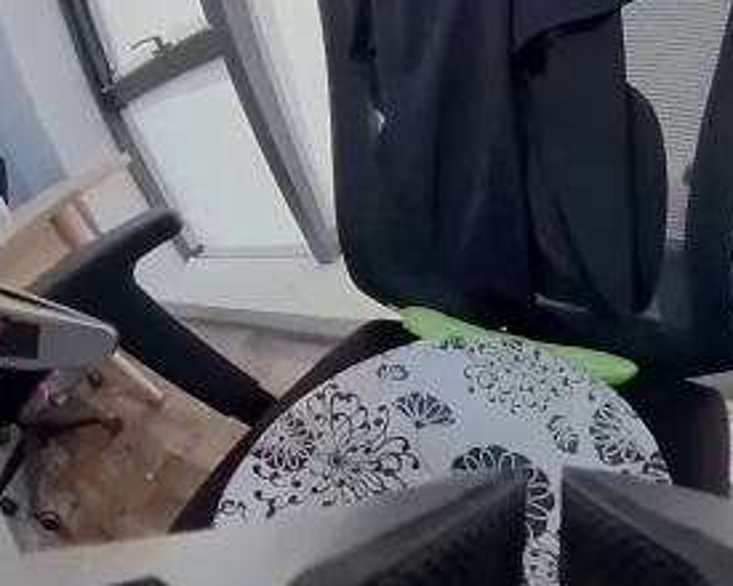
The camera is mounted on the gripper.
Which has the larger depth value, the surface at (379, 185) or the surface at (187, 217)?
The surface at (187, 217).
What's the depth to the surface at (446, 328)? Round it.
43 cm.
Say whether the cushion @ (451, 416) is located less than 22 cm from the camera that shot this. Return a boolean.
False
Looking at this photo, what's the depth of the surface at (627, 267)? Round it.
26 cm.
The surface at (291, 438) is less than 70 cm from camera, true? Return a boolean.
True
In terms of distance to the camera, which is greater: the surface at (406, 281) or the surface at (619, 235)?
The surface at (406, 281).
